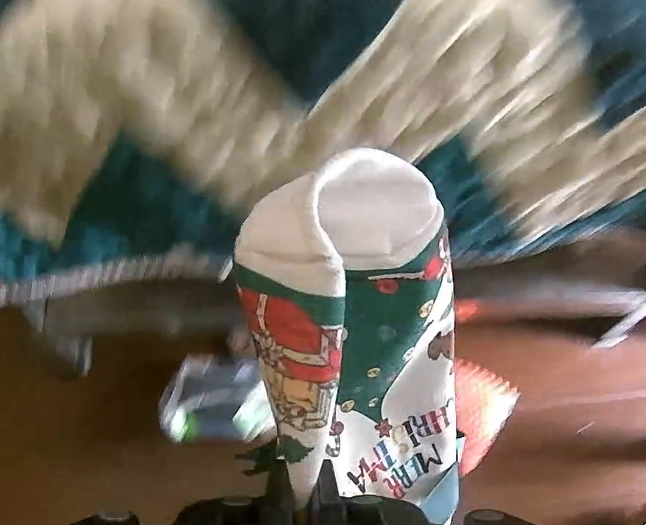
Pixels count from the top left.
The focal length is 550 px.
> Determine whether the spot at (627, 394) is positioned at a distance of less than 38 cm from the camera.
no
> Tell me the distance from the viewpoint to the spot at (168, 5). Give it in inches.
approximately 7.2 in
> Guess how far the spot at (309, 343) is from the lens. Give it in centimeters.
approximately 12.0 cm
